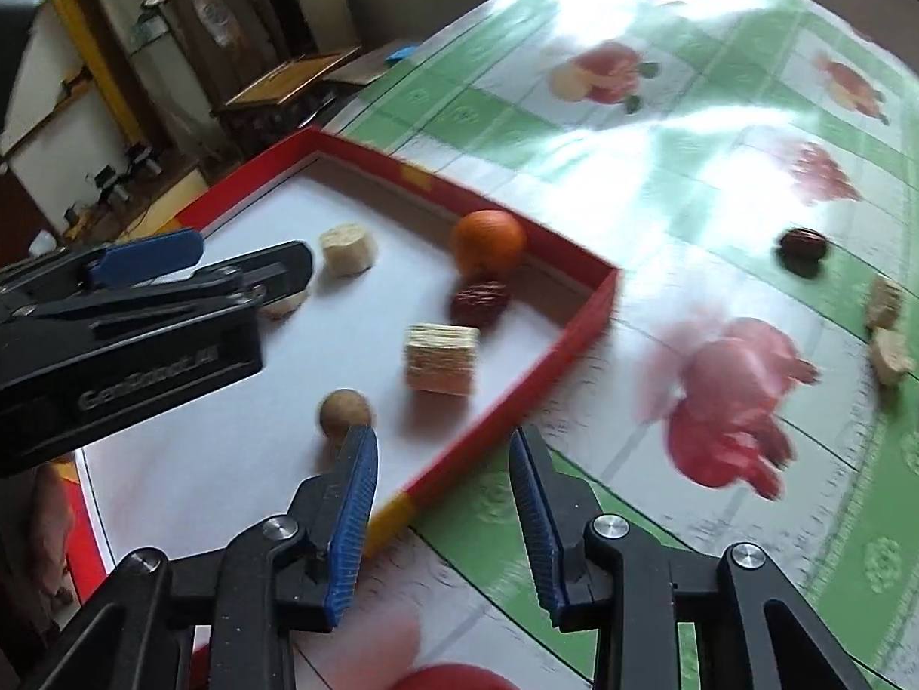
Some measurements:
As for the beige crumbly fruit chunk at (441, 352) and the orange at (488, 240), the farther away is the orange.
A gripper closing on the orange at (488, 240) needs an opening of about 34 mm.
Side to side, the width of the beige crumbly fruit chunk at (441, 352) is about 27 mm.
